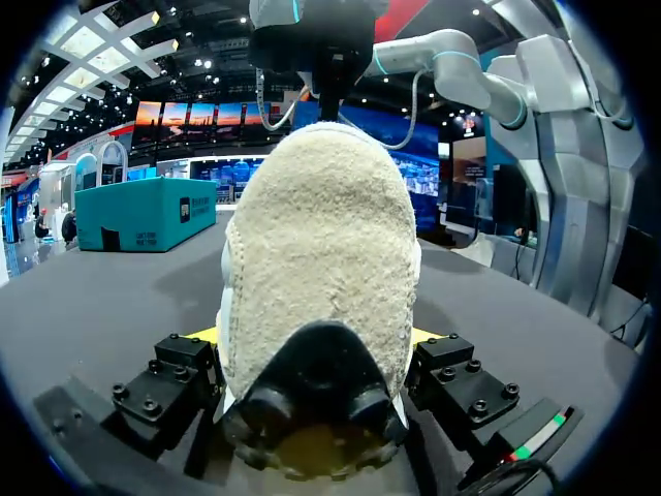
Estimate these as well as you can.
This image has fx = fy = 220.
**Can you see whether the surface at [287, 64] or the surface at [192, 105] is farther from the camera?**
The surface at [192, 105] lies farther out.

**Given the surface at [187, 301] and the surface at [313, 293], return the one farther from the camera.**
Looks like the surface at [187, 301].

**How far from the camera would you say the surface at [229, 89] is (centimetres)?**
403 cm, roughly.

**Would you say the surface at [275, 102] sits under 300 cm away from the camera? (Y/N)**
N.

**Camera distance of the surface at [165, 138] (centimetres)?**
Its depth is about 400 cm.

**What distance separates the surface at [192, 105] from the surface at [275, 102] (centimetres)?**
Looks like 223 cm.

